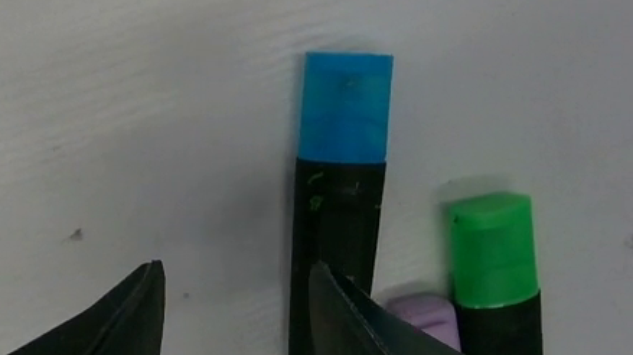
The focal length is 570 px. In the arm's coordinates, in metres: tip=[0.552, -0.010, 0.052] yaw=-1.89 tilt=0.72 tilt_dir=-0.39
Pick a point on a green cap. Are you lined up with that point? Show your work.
Green cap: at (492, 247)
Where the gripper would land if lowered straight down: (230, 218)
Gap right in the image ≈ 0.082 m
Gap up in the image ≈ -0.008 m
Image right, in the arm's axes = (cos(yaw), sin(yaw)) = (cos(-1.89), sin(-1.89)) = (-0.314, -0.949)
Image up, in the arm's axes = (-sin(yaw), cos(yaw)) = (0.949, -0.314)
Move = gap right × image right + gap up × image up = 0.082 × (-0.314, -0.949) + (-0.008) × (0.949, -0.314) = (-0.033, -0.075) m
New position = tip + move = (0.552, -0.010) + (-0.033, -0.075) = (0.519, -0.085) m
Distance to move = √((-0.033)² + (-0.075)²) = 0.082 m
Lined up (within 0.02 m)? 0.082 ≥ 0.02, so no
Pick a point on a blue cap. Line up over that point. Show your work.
Blue cap: at (345, 107)
Where the gripper would land if lowered straight down: (230, 218)
Gap right in the image ≈ 0.033 m
Gap up in the image ≈ 0.036 m
Image right, in the arm's axes = (cos(yaw), sin(yaw)) = (cos(-1.89), sin(-1.89)) = (-0.314, -0.949)
Image up, in the arm's axes = (-sin(yaw), cos(yaw)) = (0.949, -0.314)
Move = gap right × image right + gap up × image up = 0.033 × (-0.314, -0.949) + 0.036 × (0.949, -0.314) = (0.024, -0.043) m
New position = tip + move = (0.552, -0.010) + (0.024, -0.043) = (0.576, -0.053) m
Distance to move = √(0.024² + (-0.043)²) = 0.049 m
Lined up before moving (within 0.02 m)? 0.049 ≥ 0.02, so no
